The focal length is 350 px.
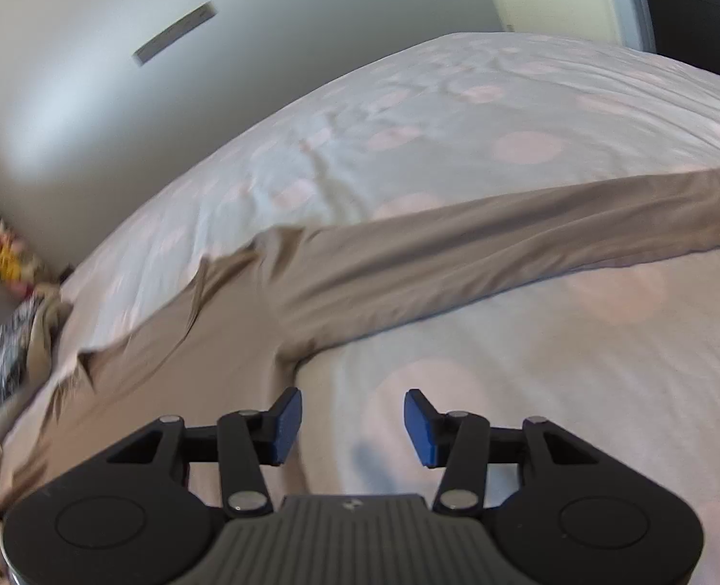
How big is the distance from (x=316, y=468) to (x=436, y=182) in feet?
0.88

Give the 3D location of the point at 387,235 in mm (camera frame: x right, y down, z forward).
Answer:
(22, -47, 296)

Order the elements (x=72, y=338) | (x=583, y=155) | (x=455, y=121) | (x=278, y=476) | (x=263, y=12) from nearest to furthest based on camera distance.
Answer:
1. (x=278, y=476)
2. (x=583, y=155)
3. (x=455, y=121)
4. (x=72, y=338)
5. (x=263, y=12)

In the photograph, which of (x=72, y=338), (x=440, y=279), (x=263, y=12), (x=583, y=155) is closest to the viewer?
(x=440, y=279)

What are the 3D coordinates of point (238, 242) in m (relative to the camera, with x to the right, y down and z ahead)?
(-0.147, -0.062, 0.423)

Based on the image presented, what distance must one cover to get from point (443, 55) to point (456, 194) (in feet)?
2.05

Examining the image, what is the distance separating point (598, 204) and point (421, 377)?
0.612 feet

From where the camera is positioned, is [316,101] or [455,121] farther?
[316,101]

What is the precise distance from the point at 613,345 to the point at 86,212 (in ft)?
7.12

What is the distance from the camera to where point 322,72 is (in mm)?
1540

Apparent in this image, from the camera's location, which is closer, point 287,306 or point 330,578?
point 330,578

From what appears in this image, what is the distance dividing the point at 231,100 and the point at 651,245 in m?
1.78

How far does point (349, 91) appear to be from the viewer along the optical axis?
0.74 m

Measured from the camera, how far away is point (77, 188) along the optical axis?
1434 mm

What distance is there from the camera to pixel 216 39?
1.30m

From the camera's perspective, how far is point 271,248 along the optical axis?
0.35 m

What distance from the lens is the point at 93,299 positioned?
59.0 cm

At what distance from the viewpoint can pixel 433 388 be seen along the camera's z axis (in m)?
0.20

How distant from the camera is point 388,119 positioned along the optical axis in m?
0.50

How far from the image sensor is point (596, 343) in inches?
6.59

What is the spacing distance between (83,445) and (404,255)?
40.2 centimetres

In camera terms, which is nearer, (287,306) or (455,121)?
(287,306)

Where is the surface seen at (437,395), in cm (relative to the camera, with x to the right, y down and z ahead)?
(4.3, 5.7, 19.2)
